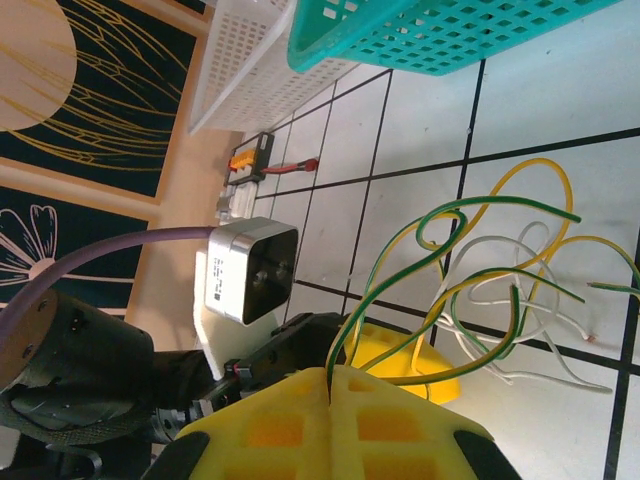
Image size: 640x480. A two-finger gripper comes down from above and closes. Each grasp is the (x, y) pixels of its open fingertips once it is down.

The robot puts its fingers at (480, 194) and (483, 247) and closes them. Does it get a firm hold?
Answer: Yes

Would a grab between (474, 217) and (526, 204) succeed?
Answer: No

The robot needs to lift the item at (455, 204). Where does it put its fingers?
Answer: [[480, 192], [482, 250]]

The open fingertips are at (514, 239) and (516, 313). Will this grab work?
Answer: Yes

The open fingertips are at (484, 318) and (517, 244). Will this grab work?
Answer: Yes

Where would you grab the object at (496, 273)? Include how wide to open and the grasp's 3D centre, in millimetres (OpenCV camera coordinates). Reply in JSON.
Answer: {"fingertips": [[504, 320], [511, 249]], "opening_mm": 36, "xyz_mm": [95, 21, 199]}

